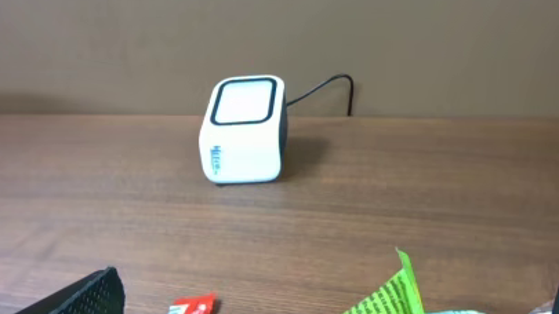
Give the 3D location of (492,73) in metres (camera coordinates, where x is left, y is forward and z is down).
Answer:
(-0.278, 0.550, -0.109)

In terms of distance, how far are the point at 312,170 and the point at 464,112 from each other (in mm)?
239

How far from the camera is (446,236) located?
0.386 meters

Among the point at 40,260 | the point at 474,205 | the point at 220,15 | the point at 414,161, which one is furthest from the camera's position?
the point at 220,15

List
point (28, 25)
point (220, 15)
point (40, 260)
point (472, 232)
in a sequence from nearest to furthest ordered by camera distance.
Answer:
1. point (472, 232)
2. point (40, 260)
3. point (220, 15)
4. point (28, 25)

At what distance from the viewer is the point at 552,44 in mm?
507

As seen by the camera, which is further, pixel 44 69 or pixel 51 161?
pixel 44 69

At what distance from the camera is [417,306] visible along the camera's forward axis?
23.7 centimetres

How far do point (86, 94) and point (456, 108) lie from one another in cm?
59.7

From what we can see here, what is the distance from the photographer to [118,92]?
0.763 m

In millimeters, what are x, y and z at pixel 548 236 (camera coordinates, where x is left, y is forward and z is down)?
(-233, 364, 70)

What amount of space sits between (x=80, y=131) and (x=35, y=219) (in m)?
0.238

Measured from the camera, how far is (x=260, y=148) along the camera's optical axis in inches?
19.35

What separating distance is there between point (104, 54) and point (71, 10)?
0.077m

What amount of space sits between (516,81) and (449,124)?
103mm

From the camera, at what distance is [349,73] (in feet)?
2.019

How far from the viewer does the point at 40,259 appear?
1.469 ft

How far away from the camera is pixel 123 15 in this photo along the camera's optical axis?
683 millimetres

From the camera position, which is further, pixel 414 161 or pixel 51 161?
pixel 51 161

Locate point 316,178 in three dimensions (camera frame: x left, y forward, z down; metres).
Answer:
(-0.043, 0.505, 0.024)

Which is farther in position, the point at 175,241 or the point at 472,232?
the point at 175,241

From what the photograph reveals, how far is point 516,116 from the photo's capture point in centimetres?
56.8

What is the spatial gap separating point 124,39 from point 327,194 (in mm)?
427
